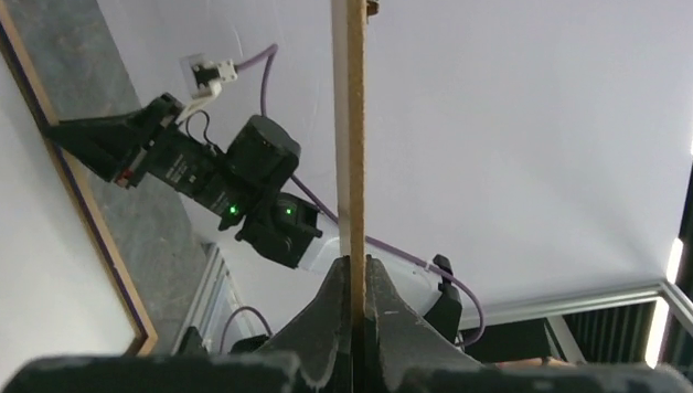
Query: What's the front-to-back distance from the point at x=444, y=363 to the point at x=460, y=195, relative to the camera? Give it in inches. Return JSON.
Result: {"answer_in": 32.3}
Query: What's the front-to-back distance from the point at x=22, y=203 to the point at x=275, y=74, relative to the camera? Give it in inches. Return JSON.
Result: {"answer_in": 12.0}
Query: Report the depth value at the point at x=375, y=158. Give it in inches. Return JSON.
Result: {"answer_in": 33.6}
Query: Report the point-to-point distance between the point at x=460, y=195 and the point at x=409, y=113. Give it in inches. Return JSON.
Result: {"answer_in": 7.6}
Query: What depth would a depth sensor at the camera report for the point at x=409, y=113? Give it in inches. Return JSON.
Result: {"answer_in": 32.0}
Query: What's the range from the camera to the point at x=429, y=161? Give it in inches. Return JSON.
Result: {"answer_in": 33.8}
